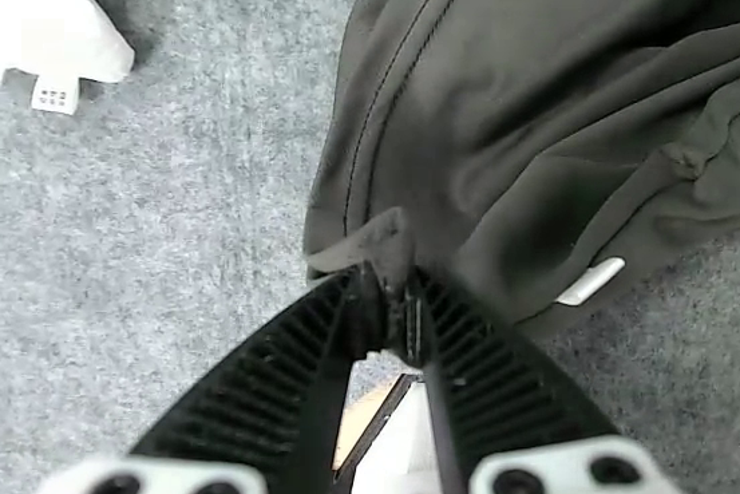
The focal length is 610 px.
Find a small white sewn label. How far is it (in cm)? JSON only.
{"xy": [596, 277], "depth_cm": 18.8}
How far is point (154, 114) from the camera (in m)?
0.22
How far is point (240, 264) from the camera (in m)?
0.23
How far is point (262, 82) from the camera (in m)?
0.21
